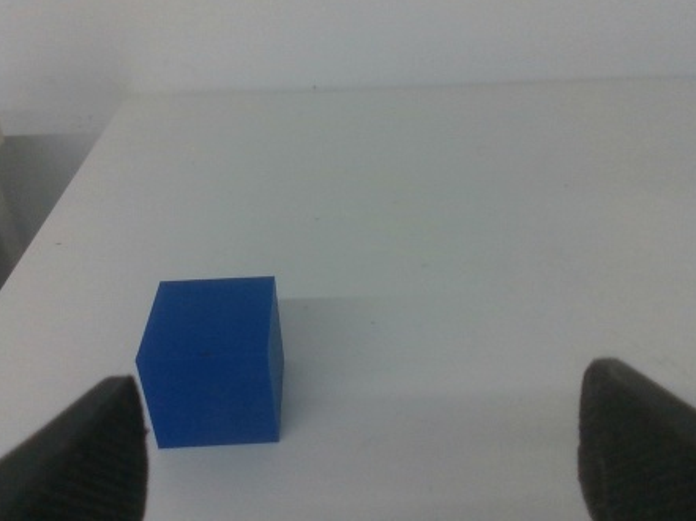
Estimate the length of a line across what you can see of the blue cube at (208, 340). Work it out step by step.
Physical size: about 6.7 cm
Edges: (205, 279), (214, 443)
Apparent size = sqrt((214 - 205)^2 + (443 - 279)^2) = 164 px
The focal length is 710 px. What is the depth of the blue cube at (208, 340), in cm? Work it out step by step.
Depth = focal length * physical size / apparent size = 710 * 6.7 / 164 = 29.0 cm
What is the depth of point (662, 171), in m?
0.47
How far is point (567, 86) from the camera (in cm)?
60.3
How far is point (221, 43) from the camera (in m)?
0.59
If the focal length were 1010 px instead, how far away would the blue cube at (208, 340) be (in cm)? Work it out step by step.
Depth = focal length * physical size / apparent size = 1010 * 6.7 / 164 = 41.3 cm
